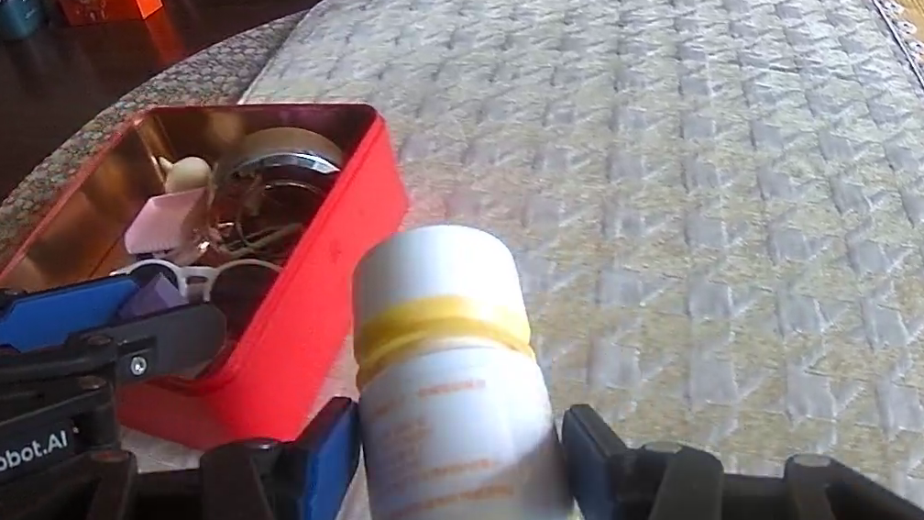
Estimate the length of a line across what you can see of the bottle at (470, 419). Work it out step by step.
Physical size: about 3.7 cm
Edges: (362, 435), (550, 408)
Apparent size = sqrt((550 - 362)^2 + (435 - 408)^2) = 190 px
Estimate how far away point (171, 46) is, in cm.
183.5
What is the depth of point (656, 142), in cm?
39.3
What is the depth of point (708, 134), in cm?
39.1
